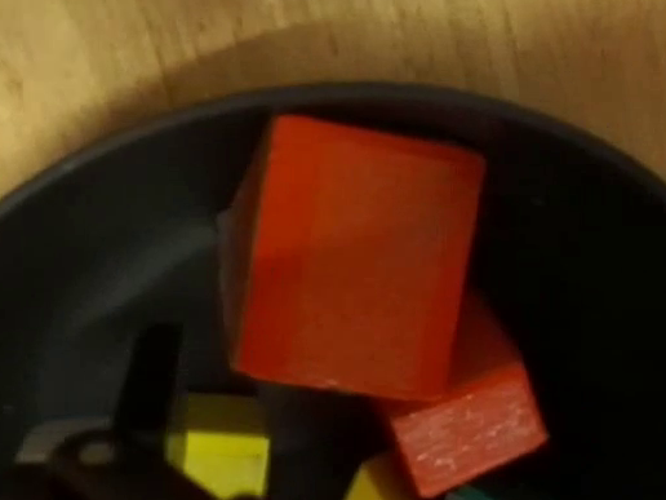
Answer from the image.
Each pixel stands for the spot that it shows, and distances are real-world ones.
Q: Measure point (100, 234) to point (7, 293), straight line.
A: 0.021 meters.
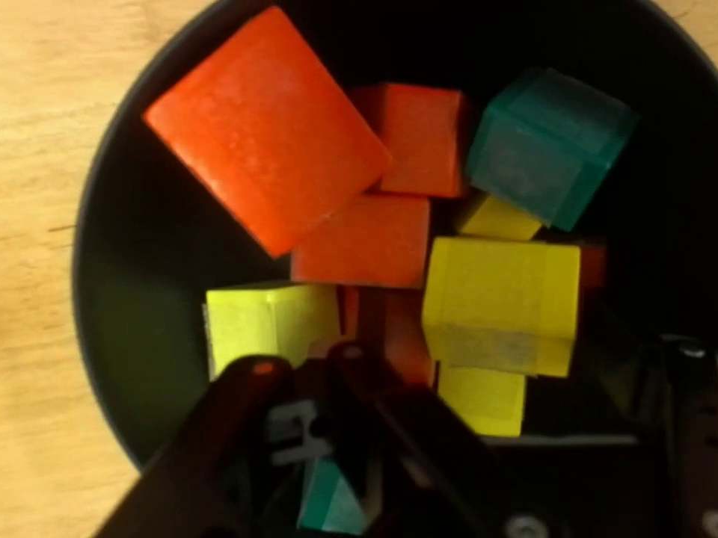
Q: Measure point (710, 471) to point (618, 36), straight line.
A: 0.100 meters.
